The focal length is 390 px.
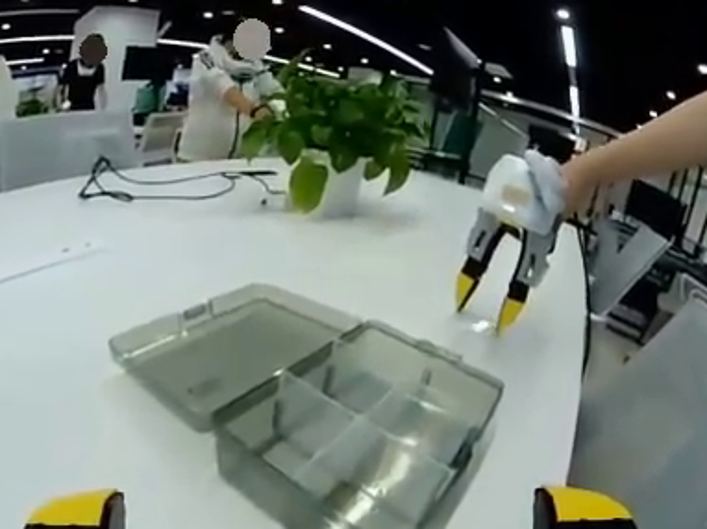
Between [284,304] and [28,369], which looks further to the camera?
[284,304]

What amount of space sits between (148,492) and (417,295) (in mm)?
387

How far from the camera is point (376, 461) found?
219mm

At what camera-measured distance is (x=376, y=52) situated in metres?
5.101

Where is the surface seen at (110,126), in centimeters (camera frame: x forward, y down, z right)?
(98.8, -45.8, -73.1)

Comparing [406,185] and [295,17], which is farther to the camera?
[295,17]

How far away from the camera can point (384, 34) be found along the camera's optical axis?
15.760 ft

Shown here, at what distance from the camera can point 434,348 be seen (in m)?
0.285

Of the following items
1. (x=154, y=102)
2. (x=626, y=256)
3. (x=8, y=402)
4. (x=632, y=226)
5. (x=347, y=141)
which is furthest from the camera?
(x=154, y=102)

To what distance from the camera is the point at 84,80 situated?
278.2cm

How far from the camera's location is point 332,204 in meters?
0.743

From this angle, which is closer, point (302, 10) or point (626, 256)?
point (626, 256)

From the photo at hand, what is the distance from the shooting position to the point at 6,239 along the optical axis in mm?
436

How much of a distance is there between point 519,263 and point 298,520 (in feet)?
1.111

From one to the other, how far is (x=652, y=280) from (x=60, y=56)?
714.9 centimetres

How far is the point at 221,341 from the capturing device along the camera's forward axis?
0.909 ft

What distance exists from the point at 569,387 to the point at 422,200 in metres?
0.893

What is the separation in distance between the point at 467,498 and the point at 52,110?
4239 mm

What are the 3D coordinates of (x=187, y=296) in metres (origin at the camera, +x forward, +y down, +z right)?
(0.378, 0.030, -0.171)

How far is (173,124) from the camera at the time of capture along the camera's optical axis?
103.74 inches

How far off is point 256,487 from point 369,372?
139 millimetres

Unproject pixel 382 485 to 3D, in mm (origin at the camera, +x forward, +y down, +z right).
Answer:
(208, 132, 19)

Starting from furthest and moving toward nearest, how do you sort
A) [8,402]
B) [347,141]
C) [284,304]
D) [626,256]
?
[626,256] > [347,141] > [284,304] > [8,402]
